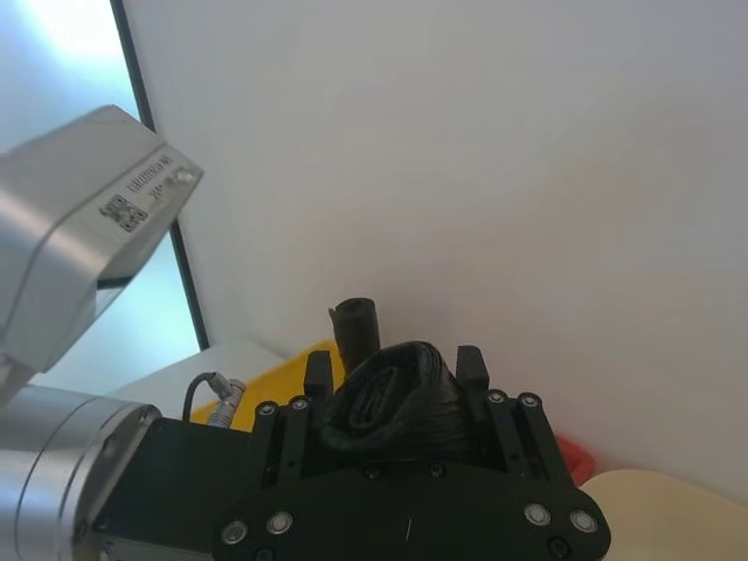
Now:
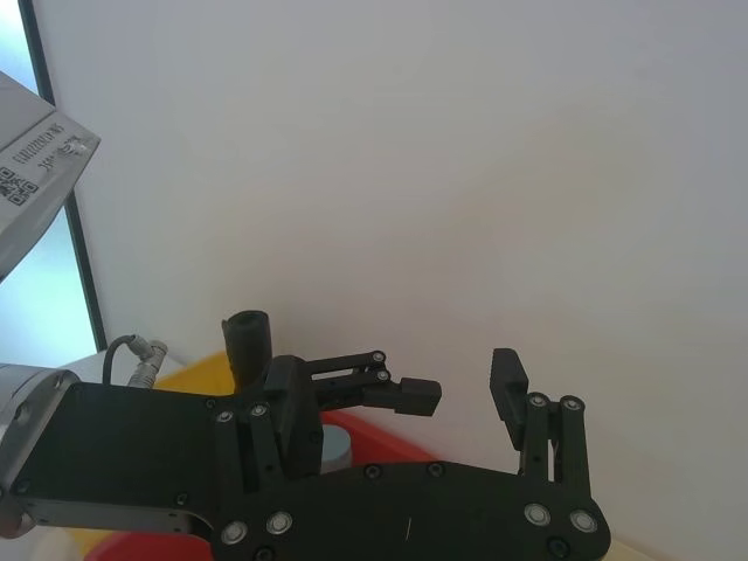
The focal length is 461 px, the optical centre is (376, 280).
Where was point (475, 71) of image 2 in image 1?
[600, 17]
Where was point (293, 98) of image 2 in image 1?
[390, 77]
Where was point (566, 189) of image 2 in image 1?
[720, 135]
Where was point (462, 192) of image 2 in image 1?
[587, 152]
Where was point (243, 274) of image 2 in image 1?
[342, 262]
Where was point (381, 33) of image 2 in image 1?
out of view
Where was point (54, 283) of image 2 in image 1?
[159, 286]
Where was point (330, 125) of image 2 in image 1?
[431, 100]
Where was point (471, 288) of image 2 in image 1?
[600, 256]
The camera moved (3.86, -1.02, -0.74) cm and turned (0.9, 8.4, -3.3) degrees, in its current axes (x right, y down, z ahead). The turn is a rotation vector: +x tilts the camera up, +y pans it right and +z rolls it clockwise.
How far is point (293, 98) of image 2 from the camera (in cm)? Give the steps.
Same point in image 1: (390, 77)
Lens distortion: small
With the camera's turn undone = (390, 77) rotated by (-0.9, -8.4, 3.3) degrees = (334, 84)
Disparity in x = 334 - 293 = 41 px
Pixels from centre = 334 - 376 = -42 px
Depth = (focal length * move right - pixels from centre * move ahead) / disparity = (461 * 3.86 - (-42) * (-0.74)) / 41 = (1779.46 - 31.08) / 41 = 1748.38 / 41 = 42.6 cm
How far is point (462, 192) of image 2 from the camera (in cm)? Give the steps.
Same point in image 1: (587, 152)
Lens distortion: small
With the camera's turn undone = (587, 152) rotated by (-0.9, -8.4, 3.3) degrees = (516, 176)
Disparity in x = 516 - 462 = 54 px
Pixels from centre = 516 - 376 = 140 px
Depth = (focal length * move right - pixels from centre * move ahead) / disparity = (461 * 3.86 - 140 * (-0.74)) / 54 = (1779.46 - (-103.6)) / 54 = 1883.06 / 54 = 34.9 cm
